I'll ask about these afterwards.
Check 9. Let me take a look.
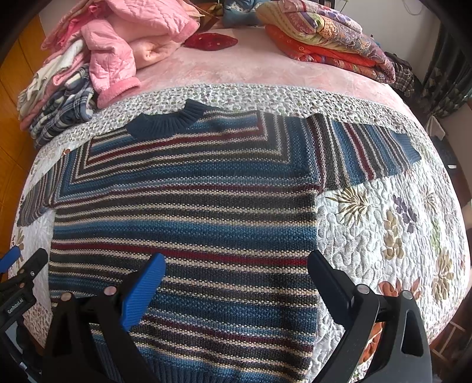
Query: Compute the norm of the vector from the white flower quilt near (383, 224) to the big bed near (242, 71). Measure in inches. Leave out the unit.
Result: 21.1
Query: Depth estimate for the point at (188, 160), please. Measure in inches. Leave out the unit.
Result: 11.3
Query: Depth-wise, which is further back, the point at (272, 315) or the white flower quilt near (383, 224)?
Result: white flower quilt near (383, 224)
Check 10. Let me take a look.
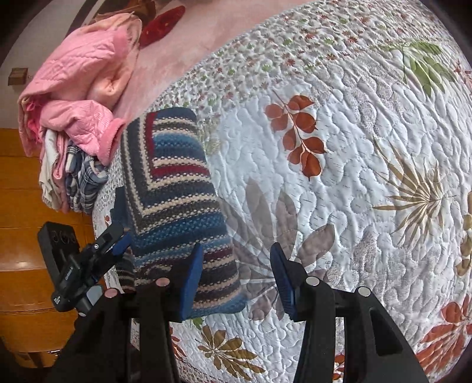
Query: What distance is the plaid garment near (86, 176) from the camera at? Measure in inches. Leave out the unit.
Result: 17.1
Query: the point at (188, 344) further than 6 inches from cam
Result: Yes.
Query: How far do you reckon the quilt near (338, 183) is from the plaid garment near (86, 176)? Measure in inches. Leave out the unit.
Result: 25.9
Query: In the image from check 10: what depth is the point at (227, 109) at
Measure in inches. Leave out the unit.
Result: 9.0
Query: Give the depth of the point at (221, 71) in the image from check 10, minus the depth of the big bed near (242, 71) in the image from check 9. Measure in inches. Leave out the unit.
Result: -8.2
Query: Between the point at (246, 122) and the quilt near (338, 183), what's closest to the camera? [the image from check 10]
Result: quilt near (338, 183)
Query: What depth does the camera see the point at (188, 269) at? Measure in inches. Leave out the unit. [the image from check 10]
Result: 3.5
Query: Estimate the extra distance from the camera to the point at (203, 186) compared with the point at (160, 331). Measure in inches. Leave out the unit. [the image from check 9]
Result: 3.5
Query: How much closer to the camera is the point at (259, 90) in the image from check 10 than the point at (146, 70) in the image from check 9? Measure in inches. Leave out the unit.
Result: 11.6
